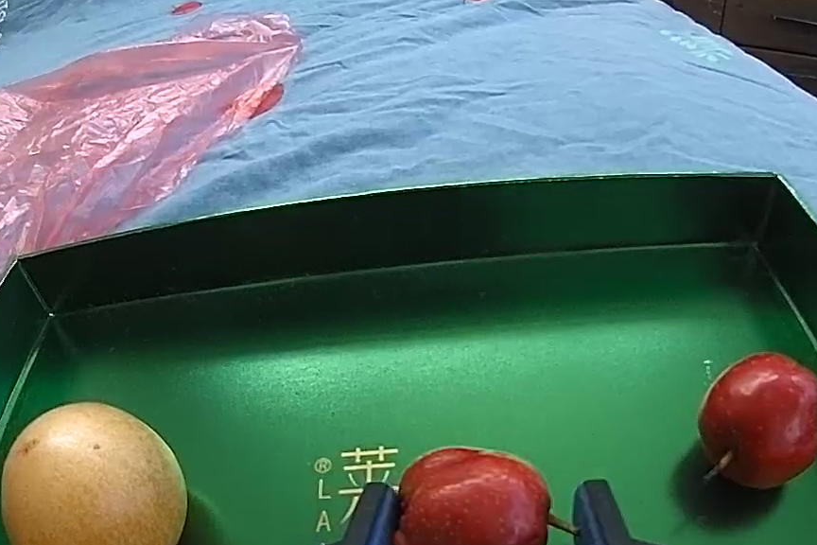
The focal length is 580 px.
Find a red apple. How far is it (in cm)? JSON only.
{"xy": [470, 519], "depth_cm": 10.5}
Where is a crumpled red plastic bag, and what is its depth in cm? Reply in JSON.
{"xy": [65, 137], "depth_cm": 29.7}
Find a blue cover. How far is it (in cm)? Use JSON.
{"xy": [406, 25], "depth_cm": 41.6}
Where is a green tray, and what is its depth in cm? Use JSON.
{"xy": [406, 278], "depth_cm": 19.6}
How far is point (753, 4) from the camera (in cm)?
119.7
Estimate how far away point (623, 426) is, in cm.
15.5
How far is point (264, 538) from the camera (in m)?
0.134
